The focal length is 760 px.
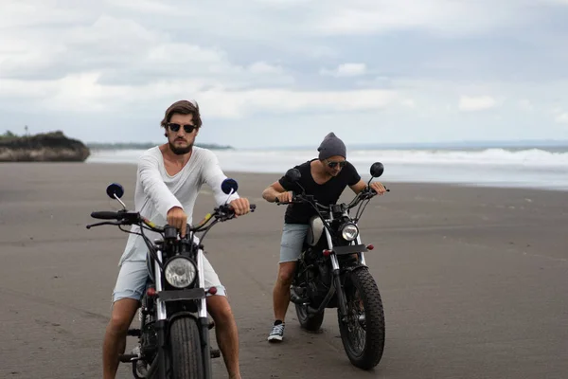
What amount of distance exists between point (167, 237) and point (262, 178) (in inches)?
1012

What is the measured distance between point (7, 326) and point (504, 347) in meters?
4.25

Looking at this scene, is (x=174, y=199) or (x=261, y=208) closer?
(x=174, y=199)

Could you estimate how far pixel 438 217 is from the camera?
602 inches

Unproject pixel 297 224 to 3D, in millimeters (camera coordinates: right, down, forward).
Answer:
(118, 296, 6508)

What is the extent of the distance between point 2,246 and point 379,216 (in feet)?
24.2

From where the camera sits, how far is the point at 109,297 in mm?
7910

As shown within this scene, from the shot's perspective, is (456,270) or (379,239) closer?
(456,270)

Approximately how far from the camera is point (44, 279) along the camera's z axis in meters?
8.84

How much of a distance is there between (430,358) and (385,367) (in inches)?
15.5

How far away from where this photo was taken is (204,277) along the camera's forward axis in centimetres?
451

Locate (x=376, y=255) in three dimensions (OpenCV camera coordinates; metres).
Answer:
(1.29, 0.92, 10.65)

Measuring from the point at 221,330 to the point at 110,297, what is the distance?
3.53m

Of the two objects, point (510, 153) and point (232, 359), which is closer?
point (232, 359)

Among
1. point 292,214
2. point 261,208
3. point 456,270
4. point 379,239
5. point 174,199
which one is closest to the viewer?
point 174,199

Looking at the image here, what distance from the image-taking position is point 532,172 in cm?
3228

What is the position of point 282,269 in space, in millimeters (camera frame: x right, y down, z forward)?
(-12, 685, 6504)

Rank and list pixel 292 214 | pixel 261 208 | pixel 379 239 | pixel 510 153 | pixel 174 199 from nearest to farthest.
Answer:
1. pixel 174 199
2. pixel 292 214
3. pixel 379 239
4. pixel 261 208
5. pixel 510 153

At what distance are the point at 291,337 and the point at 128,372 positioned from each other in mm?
1555

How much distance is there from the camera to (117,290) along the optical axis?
4590mm

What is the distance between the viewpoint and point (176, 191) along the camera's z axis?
4766 millimetres

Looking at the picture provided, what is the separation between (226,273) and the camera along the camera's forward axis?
9.31m

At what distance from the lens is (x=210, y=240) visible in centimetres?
1227
